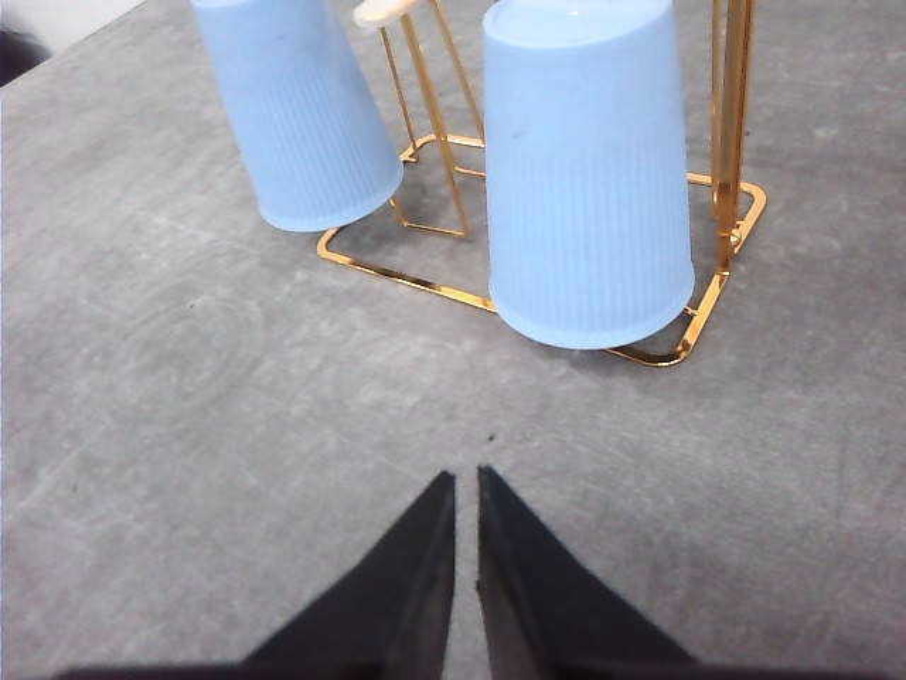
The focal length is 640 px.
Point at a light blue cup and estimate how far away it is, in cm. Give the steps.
Location: (592, 272)
Opposite edges: (488, 176), (686, 169)
Span in the image = sqrt((686 - 488)^2 + (176 - 169)^2) = 198 px
Actual span ≈ 6.7 cm
Depth = focal length * actual span / span in the image = 640 * 6.7 / 198 = 21.7 cm
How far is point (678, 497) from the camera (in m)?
0.239
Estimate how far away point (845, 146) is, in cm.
34.2
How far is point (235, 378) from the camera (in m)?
0.334
